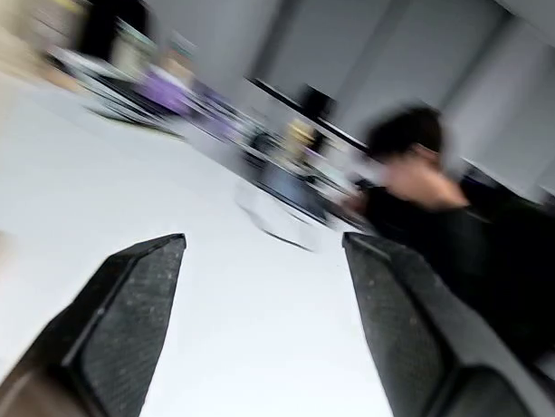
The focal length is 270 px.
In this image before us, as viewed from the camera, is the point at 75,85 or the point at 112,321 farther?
the point at 75,85

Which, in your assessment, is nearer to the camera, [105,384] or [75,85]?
[105,384]

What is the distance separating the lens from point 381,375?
71 mm

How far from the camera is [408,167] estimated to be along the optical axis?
81.8 centimetres

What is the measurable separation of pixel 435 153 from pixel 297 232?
1.877 ft

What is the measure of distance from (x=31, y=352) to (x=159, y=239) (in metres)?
0.043

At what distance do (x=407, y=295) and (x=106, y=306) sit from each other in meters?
0.064

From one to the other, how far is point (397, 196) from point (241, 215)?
61.3 centimetres

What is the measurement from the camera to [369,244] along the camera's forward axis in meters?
0.079

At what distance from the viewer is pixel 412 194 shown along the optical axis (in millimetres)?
830

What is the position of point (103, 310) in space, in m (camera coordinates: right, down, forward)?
(-0.035, 0.021, 0.055)

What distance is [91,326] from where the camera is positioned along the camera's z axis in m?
0.051

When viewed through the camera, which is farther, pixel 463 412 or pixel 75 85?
pixel 75 85

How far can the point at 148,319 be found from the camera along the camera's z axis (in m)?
0.071

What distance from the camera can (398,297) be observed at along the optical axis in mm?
63

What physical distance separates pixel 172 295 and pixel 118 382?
0.034 m

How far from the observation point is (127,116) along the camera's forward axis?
52.9 cm

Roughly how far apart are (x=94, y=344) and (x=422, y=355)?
0.067 meters

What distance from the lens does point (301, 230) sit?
0.501 meters

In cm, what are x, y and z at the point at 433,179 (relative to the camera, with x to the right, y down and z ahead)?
(45.1, -8.2, 80.9)

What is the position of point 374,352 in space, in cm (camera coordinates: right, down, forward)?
(2.7, 4.0, 7.5)
